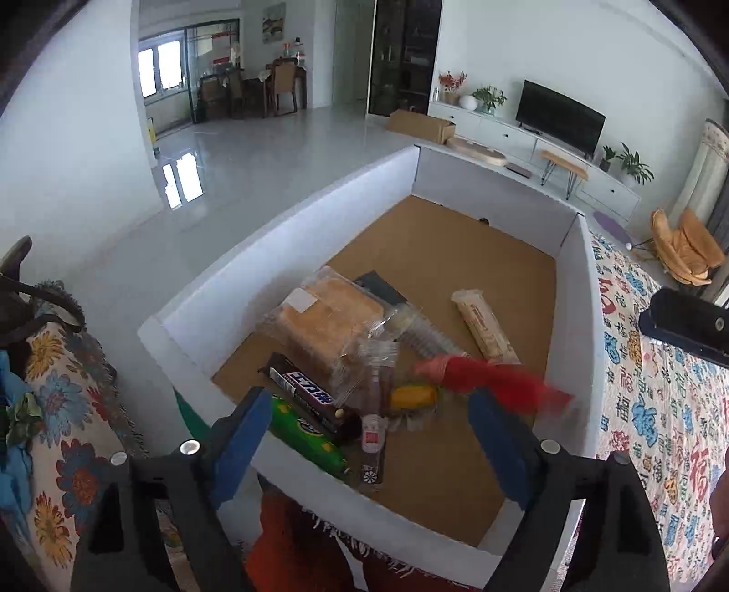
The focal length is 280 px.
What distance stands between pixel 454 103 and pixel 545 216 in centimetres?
285.8

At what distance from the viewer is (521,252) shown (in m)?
0.399

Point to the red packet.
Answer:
(492, 380)

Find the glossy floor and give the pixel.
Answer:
[182,181]

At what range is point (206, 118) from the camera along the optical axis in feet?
10.601

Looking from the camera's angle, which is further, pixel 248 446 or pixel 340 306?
pixel 340 306

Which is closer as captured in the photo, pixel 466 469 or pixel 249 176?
pixel 466 469

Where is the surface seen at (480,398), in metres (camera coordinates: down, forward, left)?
(0.031, 0.095, -0.041)

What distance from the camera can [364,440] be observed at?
0.637 feet

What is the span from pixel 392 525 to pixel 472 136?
3.059 m

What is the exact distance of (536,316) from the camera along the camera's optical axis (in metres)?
0.314

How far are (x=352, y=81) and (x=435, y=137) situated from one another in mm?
2310

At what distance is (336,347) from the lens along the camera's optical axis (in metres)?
0.223

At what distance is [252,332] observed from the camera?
27.0cm

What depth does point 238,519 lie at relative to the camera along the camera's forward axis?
0.519m

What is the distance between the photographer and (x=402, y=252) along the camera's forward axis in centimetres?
36.7

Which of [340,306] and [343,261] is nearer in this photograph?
[340,306]

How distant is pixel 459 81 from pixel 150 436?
11.548 ft

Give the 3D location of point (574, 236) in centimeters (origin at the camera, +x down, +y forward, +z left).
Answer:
(-11.3, 31.8, -30.1)
